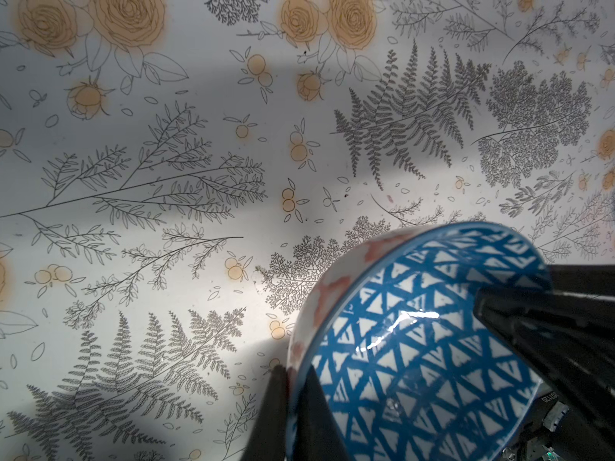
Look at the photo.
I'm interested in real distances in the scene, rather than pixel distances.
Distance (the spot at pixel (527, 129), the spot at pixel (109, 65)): 13.9 in
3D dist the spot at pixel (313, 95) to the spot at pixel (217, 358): 7.8 in
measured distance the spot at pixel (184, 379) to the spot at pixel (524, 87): 15.0 in
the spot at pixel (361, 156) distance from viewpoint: 8.3 in
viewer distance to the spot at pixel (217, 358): 7.6 in
